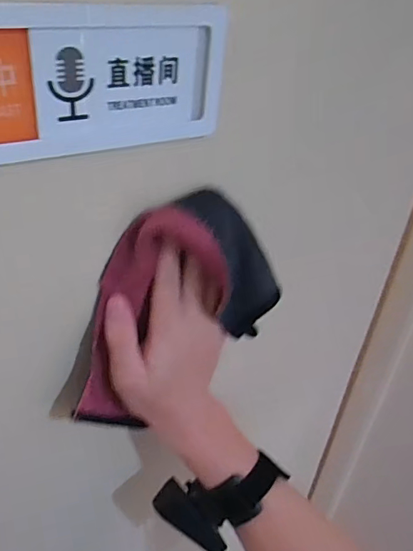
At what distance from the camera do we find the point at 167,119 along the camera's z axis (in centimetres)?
29.3

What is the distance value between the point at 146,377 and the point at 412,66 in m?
0.389

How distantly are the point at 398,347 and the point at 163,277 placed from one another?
402 millimetres

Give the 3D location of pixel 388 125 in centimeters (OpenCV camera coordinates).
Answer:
(18.1, -14.9, 51.9)

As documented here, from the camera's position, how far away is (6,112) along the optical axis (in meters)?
0.230

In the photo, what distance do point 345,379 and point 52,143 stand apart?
0.534 meters

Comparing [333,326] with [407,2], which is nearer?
[407,2]

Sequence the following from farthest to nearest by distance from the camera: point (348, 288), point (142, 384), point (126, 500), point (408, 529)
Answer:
point (408, 529), point (348, 288), point (126, 500), point (142, 384)

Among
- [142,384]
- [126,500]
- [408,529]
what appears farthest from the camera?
[408,529]

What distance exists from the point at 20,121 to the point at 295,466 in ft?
2.176

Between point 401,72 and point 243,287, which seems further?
point 401,72

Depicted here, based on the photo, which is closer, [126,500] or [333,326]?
[126,500]

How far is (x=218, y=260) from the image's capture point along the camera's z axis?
12.18 inches

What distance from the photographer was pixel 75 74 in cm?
24.3

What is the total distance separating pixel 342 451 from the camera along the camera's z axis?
71.2 centimetres

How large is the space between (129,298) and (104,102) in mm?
128

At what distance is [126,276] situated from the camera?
315mm

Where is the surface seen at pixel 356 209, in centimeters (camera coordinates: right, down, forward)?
(16.8, -7.2, 57.0)

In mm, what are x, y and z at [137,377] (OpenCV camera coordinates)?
(-52, 77, 333)

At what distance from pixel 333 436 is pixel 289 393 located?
96mm

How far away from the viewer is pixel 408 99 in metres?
0.499

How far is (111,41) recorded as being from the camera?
0.248 m

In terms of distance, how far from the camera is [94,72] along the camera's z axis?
0.249 meters
